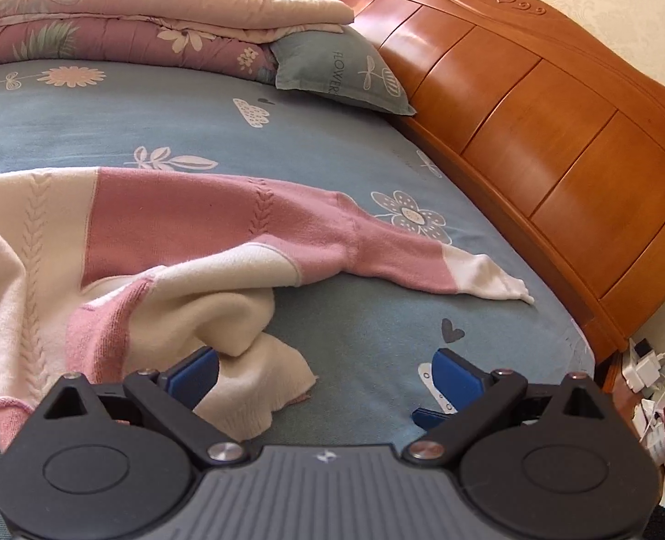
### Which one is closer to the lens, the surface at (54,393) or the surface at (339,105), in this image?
the surface at (54,393)

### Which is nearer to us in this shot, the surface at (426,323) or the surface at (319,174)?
the surface at (426,323)

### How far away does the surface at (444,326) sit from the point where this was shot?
0.403m

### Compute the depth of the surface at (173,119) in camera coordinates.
0.472m

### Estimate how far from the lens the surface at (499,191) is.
0.776m

